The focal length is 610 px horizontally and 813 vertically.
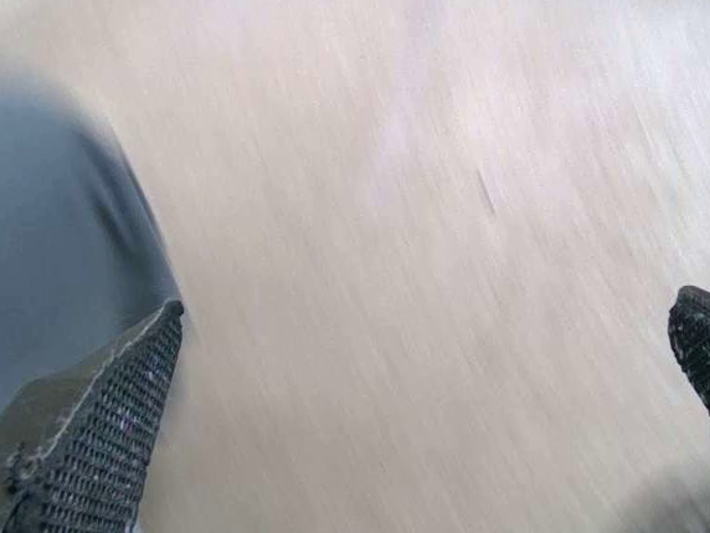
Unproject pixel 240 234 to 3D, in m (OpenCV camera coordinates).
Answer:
(-0.147, -0.031, 0.786)

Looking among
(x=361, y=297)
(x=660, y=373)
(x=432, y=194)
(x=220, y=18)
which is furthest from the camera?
(x=220, y=18)

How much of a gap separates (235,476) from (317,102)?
0.558 meters

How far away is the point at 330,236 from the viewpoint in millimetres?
770

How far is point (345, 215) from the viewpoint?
79.9 cm

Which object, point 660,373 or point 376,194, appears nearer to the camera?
point 660,373

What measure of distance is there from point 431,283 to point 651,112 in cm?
46.2

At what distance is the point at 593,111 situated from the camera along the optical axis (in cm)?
91.9

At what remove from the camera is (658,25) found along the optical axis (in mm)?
1080

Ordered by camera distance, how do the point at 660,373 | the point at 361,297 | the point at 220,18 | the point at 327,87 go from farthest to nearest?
the point at 220,18 > the point at 327,87 > the point at 361,297 > the point at 660,373

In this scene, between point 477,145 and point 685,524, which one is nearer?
point 685,524

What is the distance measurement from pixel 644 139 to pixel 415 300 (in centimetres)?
42.8

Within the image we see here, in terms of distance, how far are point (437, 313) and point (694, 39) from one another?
711 millimetres

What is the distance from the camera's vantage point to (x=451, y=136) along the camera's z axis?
90.0cm

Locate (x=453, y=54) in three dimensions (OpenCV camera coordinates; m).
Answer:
(0.176, -0.282, 1.063)

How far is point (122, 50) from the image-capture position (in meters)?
1.187

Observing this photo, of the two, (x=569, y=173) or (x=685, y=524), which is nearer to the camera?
(x=685, y=524)

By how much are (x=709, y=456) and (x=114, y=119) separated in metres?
0.908

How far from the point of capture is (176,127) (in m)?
0.978

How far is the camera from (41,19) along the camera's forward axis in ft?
3.840

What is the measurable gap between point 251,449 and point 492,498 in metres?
0.225

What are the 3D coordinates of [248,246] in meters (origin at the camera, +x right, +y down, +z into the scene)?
(-0.133, -0.019, 0.770)

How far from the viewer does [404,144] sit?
2.933 ft
